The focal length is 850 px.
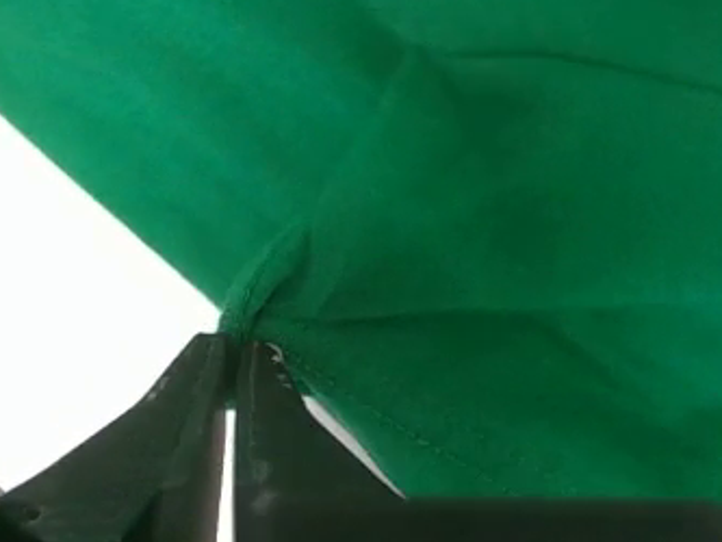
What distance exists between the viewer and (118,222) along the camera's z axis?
7.53 inches

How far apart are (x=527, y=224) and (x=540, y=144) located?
0.015m

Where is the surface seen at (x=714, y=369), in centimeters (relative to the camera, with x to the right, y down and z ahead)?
(6.2, 1.7, 15.7)

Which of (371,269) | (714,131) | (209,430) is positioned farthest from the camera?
(371,269)

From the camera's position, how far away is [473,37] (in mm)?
144

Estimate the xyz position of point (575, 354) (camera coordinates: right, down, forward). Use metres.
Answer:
(0.040, 0.016, 0.164)

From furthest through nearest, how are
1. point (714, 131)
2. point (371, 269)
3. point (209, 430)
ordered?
point (371, 269), point (714, 131), point (209, 430)

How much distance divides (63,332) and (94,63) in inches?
3.25

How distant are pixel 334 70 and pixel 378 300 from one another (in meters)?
0.044

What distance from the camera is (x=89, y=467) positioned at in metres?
0.085

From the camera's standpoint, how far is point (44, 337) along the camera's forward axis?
220mm

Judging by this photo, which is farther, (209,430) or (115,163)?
(115,163)

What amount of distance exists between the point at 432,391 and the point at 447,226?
0.108 ft

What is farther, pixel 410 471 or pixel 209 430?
pixel 410 471

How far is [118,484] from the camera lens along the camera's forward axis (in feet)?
0.267

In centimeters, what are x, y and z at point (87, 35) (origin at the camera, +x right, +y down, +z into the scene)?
(-5.3, -4.6, 16.0)

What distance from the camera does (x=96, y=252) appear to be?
0.652 ft

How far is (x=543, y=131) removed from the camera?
148mm

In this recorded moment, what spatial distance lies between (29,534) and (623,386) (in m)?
0.143

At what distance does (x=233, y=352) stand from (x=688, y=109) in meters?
0.082

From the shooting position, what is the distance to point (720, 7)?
0.440 ft

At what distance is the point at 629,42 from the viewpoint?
13.9 centimetres
